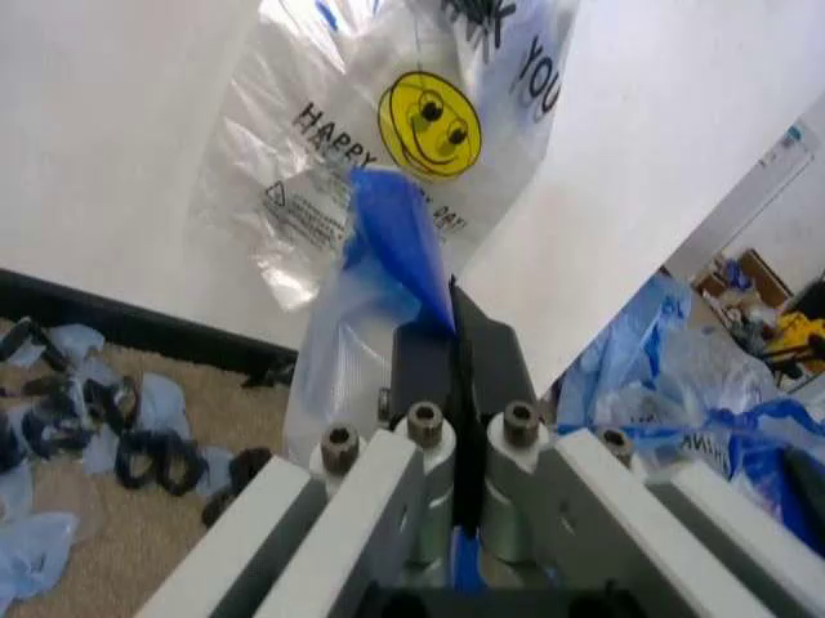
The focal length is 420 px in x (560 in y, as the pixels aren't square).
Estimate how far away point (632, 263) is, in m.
0.666
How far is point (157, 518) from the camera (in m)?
0.424
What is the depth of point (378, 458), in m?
0.074
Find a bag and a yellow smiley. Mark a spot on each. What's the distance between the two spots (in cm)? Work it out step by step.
Bag: pixel (436, 90), depth ≈ 35.3 cm
Yellow smiley: pixel (428, 121), depth ≈ 36.4 cm
Gap across the image ≈ 1.7 cm
Depth gap = 36.4 - 35.3 = 1.1 cm
Total distance = √(gap across the image² + depth gap²) = √(1.7² + 1.1²) = 2.0 cm
